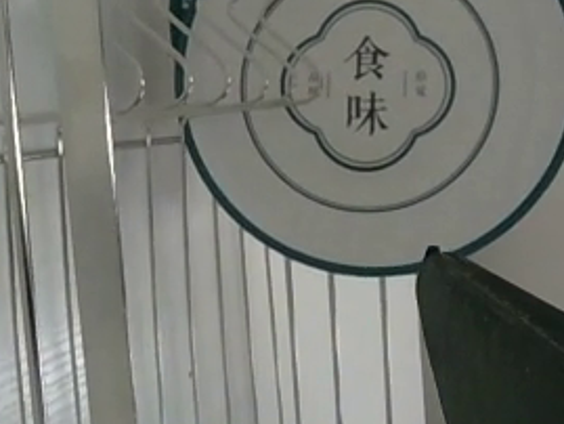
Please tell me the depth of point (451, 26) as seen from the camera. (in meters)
~0.395 m
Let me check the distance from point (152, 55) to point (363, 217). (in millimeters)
~131 mm
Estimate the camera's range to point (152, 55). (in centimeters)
~39.9 cm
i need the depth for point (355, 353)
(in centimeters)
~66.6 cm
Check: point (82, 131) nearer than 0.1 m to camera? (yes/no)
no
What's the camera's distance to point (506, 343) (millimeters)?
~108 mm
